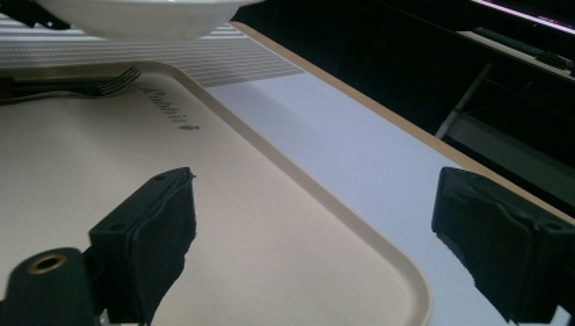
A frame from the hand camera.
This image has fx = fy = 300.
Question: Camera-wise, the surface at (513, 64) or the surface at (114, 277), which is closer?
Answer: Should be the surface at (114, 277).

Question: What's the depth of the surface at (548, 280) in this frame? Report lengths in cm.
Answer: The surface at (548, 280) sits about 6.2 centimeters away.

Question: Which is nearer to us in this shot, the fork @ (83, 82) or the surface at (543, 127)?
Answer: The fork @ (83, 82) is nearer the lens.

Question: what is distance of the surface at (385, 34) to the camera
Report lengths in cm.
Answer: Depth: 143.6 centimeters.

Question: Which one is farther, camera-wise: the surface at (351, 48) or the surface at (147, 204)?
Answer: The more distant is the surface at (351, 48).

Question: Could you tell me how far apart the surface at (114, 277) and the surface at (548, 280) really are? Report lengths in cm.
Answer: Close to 9.1 centimeters.

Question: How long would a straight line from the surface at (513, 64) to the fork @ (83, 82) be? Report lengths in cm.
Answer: I'd say 114.2 centimeters.

